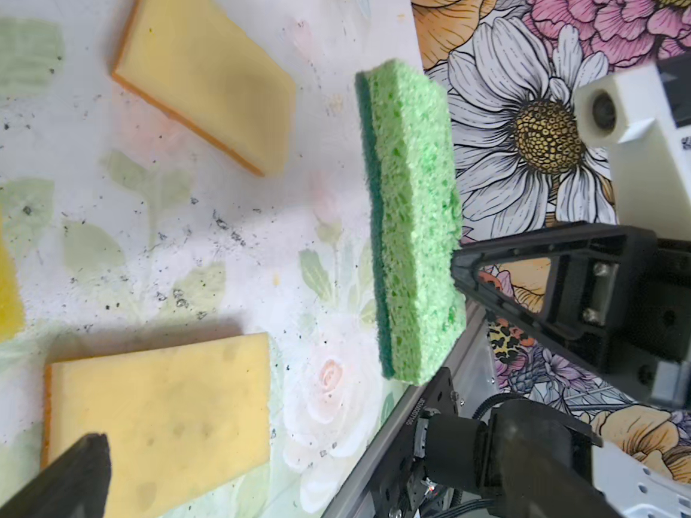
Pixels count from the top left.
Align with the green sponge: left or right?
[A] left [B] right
[B] right
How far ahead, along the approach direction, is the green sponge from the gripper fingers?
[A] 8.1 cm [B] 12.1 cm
[A] 8.1 cm
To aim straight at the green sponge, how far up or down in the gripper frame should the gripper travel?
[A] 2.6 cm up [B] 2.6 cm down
[A] 2.6 cm up
